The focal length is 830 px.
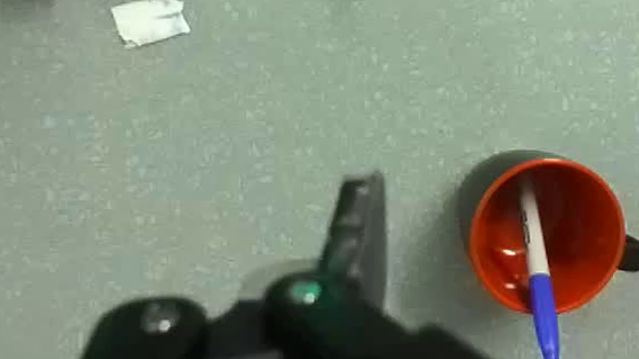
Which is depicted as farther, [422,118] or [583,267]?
[422,118]

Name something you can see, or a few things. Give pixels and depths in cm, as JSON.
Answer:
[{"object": "marker", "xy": [543, 298], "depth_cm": 45.0}]

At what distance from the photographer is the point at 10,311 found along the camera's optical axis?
1.807 feet

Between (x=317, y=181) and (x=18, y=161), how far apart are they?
18.0 centimetres

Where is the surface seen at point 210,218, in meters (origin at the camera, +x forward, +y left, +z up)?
(0.541, 0.067, -0.024)

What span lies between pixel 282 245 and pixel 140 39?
156mm

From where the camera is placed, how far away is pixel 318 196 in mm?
538

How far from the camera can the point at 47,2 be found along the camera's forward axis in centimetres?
51.4

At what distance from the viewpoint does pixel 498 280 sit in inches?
19.08

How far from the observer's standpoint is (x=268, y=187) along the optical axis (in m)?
0.54

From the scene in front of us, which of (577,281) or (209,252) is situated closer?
(577,281)

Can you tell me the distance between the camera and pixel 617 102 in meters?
0.53

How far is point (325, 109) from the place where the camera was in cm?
52.7

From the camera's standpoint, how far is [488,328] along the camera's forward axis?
55.6 centimetres

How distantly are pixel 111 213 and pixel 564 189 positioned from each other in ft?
0.93

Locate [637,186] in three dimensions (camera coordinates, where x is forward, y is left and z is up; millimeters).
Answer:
(537, -214, -6)

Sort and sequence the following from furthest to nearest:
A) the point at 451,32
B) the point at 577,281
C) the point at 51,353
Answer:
the point at 51,353
the point at 451,32
the point at 577,281

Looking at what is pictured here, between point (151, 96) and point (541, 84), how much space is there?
24.7 centimetres
